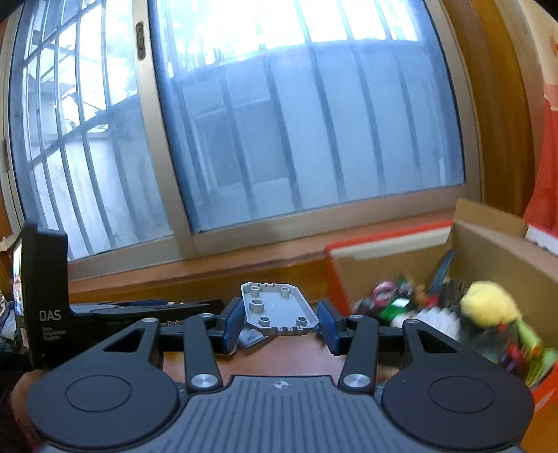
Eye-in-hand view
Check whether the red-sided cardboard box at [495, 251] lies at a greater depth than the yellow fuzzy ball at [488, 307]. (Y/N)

Y

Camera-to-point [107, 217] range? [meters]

approximately 0.675 m

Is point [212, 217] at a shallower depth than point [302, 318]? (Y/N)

N

